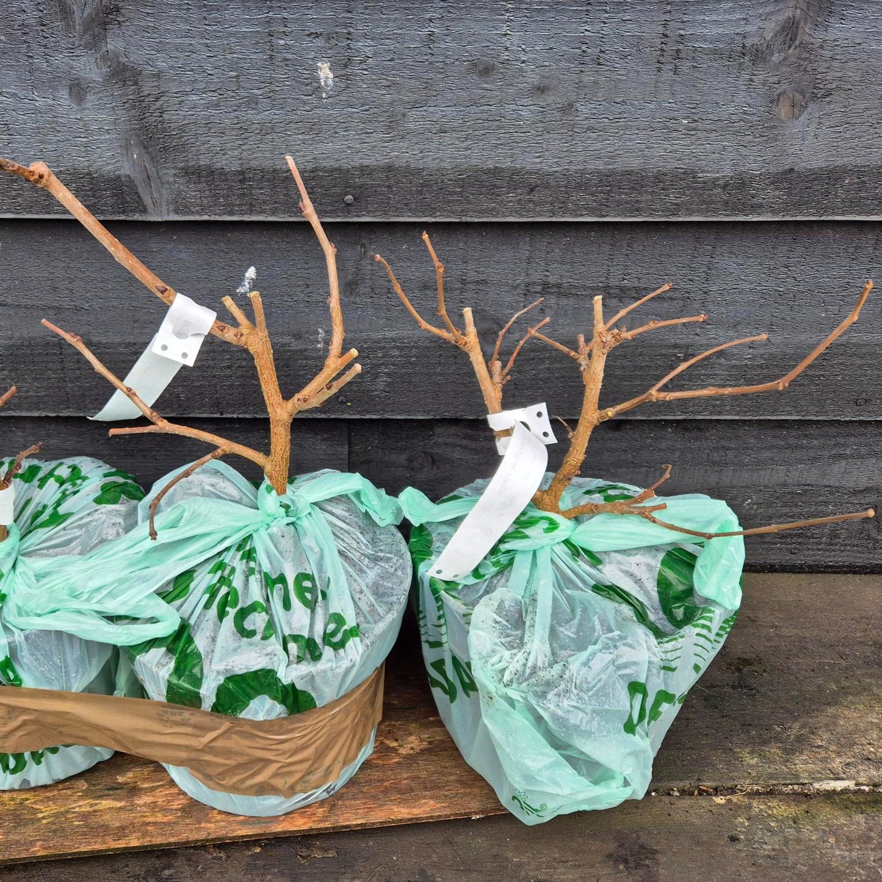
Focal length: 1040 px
The white plastic label tag near [495, 505] is approximately 25 mm in width.
The z-distance from the camera to the white plastic label tag near [495, 505] is 688 mm.
The range from the camera to the brown tree branch near [743, 390] is 708 mm.
